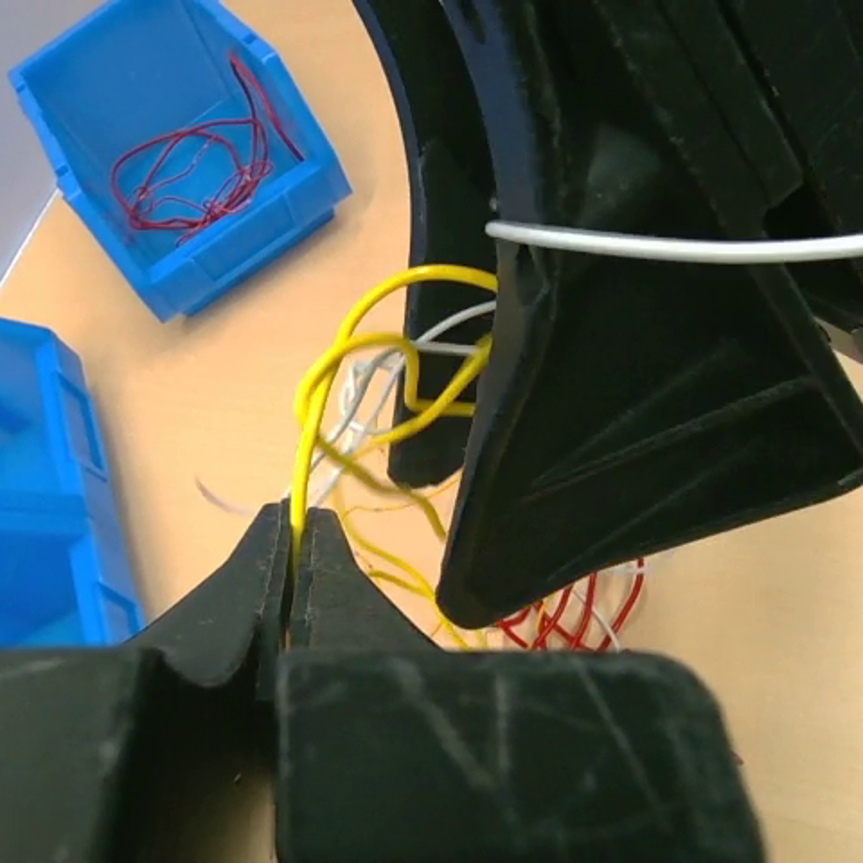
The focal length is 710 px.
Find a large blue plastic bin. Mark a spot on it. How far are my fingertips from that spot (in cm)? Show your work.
Where the fingertips would meet: at (301, 518), depth ≈ 14.9 cm
Large blue plastic bin: at (141, 71), depth ≈ 55.6 cm
Forward = object depth - fingertip depth = 55.6 - 14.9 = 40.7 cm
Right of the fingertips ≈ -14.4 cm
Down from the fingertips ≈ -31.1 cm
Straight-line distance = √(forward² + right² + down²) = √(40.7² + (-14.4)² + (-31.1)²) = 53.2 cm
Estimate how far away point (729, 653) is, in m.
0.282
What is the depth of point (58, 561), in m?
0.364
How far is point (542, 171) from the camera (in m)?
0.085
